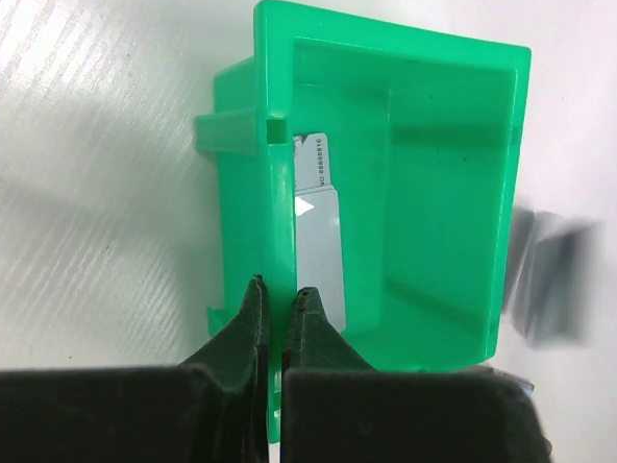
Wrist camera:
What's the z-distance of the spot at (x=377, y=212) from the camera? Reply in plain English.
Around 239 mm.

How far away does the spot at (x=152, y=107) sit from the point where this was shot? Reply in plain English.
Approximately 173 mm.

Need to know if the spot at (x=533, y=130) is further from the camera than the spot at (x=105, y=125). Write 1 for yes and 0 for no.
1

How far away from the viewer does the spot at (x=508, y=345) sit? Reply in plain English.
Looks like 359 mm.

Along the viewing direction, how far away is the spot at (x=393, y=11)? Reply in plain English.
220 mm or so.

